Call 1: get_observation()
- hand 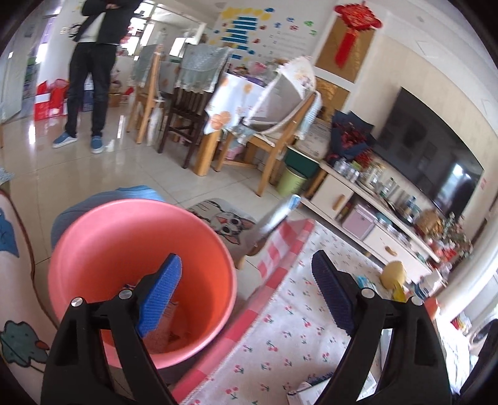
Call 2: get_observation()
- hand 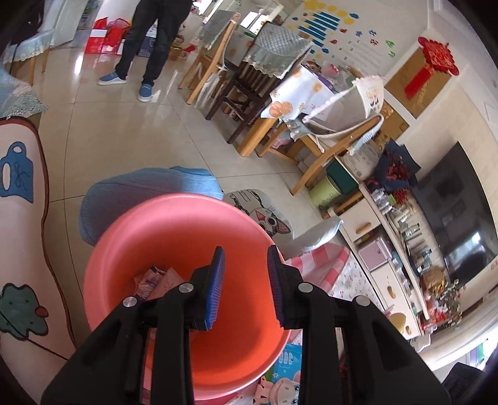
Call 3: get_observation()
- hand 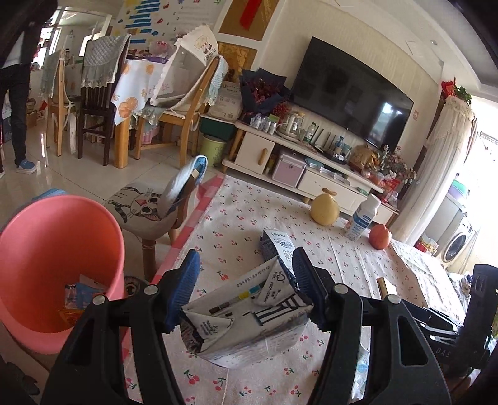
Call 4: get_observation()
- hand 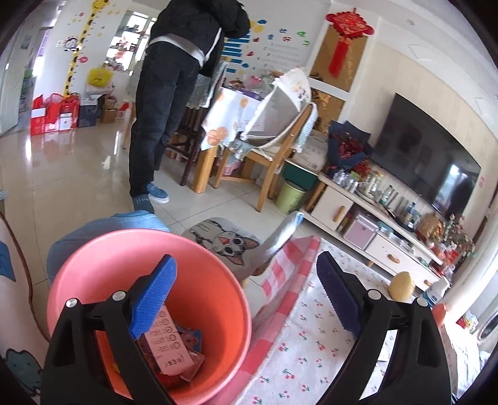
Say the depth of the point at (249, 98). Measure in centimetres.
112.6 centimeters.
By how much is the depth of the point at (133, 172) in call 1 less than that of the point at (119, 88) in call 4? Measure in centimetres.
107.0 centimeters.
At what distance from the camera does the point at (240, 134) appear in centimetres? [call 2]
141.6 centimeters.
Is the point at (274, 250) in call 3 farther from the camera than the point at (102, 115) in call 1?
No.
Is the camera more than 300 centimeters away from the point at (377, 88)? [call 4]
No.
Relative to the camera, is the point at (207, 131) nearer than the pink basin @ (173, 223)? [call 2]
No.
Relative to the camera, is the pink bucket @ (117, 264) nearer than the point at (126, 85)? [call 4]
Yes.
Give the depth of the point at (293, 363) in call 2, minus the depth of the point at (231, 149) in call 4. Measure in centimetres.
-120.4 centimeters.
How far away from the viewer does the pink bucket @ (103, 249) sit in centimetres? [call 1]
21.4 centimeters.
